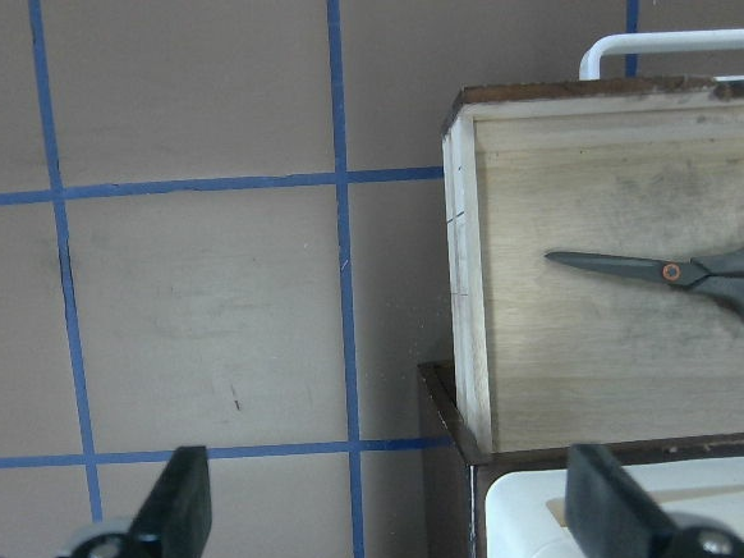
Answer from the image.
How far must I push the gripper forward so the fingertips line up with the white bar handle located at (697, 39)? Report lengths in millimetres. ~235 mm
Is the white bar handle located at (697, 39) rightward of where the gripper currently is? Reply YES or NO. YES
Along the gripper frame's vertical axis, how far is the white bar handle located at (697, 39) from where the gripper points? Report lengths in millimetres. 153 mm up
